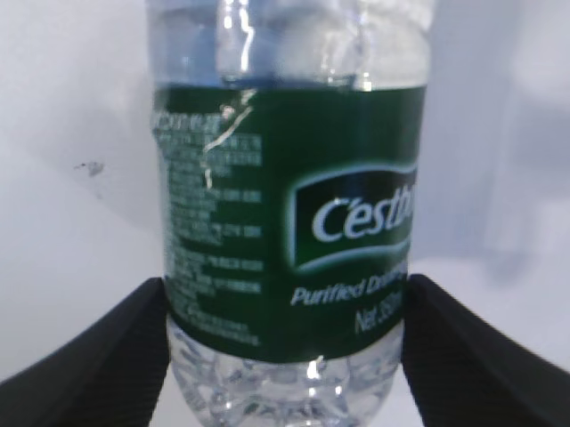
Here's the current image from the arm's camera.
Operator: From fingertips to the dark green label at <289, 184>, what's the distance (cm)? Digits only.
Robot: 5.1
